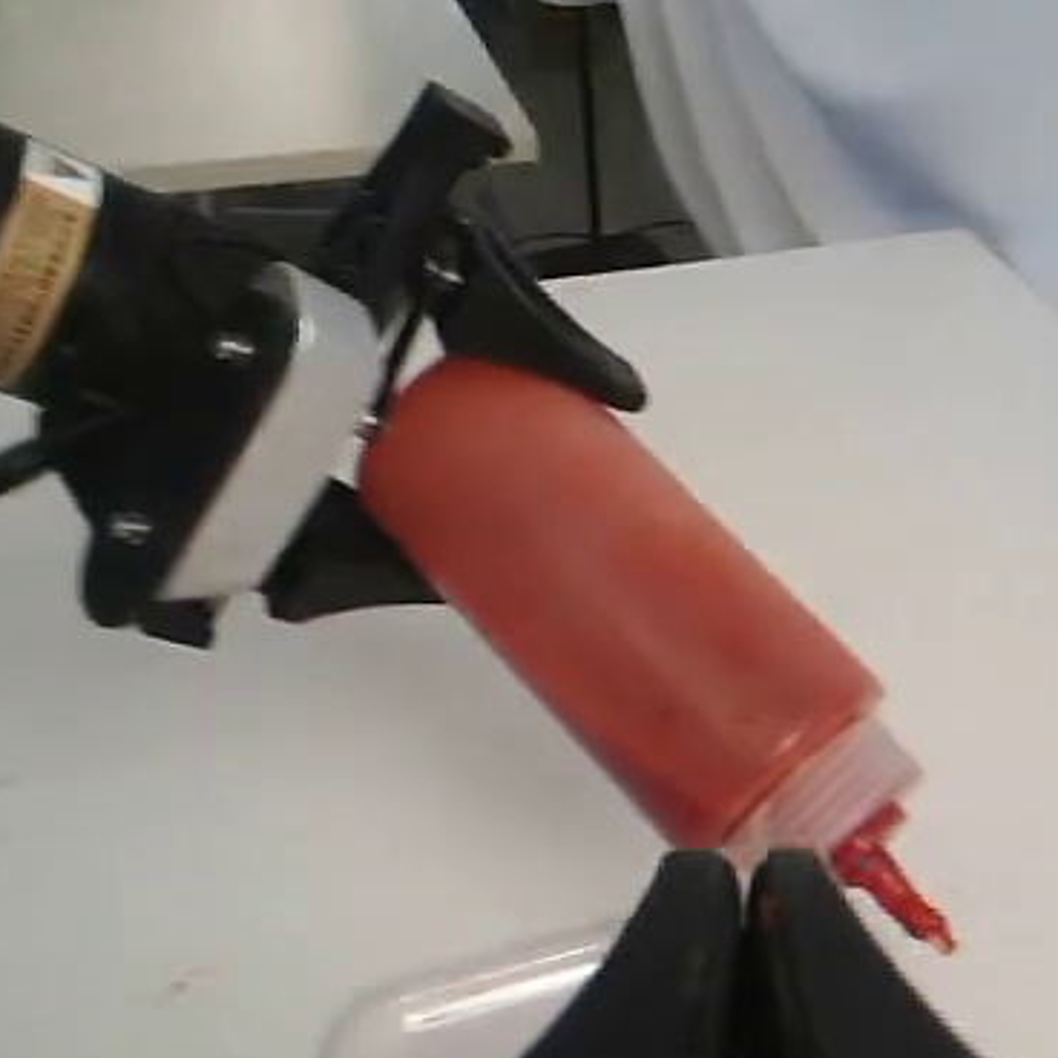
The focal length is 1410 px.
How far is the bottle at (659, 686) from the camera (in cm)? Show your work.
Real span: about 5.7 cm
Edges: (593, 753), (770, 576)
Apparent span = sqrt((770 - 593)^2 + (753 - 576)^2) = 250 px
Depth = focal length * real span / apparent span = 1410 * 5.7 / 250 = 32.1 cm
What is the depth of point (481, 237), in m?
0.356
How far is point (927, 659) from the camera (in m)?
0.665
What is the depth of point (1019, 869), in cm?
56.4
